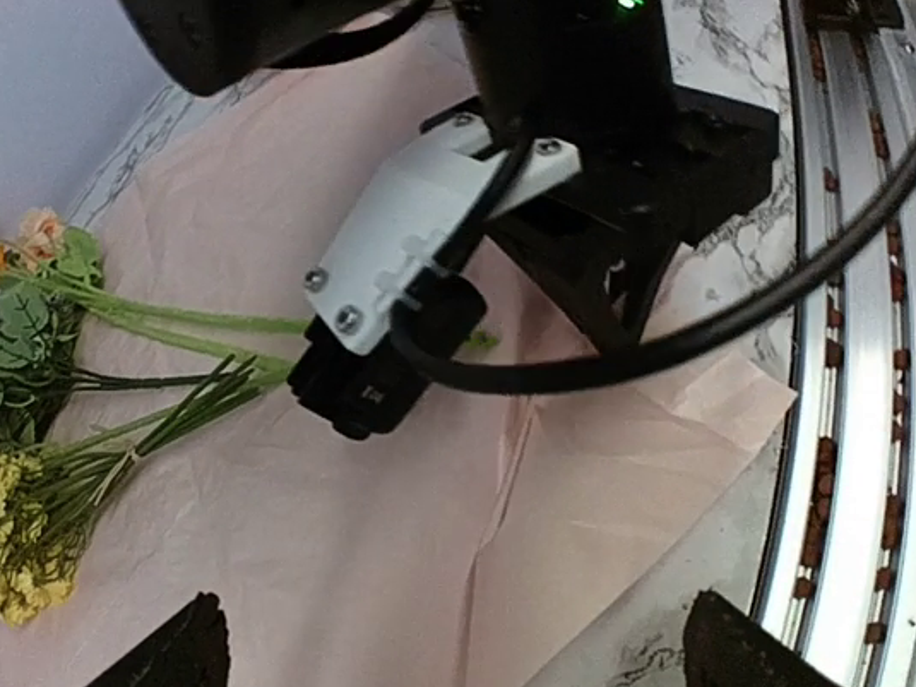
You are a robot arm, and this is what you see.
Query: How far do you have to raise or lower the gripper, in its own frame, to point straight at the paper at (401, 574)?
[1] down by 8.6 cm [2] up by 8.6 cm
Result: 1
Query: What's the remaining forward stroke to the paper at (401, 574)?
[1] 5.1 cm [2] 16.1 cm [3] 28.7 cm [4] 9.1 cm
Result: 4
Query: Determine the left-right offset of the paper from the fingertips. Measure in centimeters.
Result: Left by 2.0 cm.
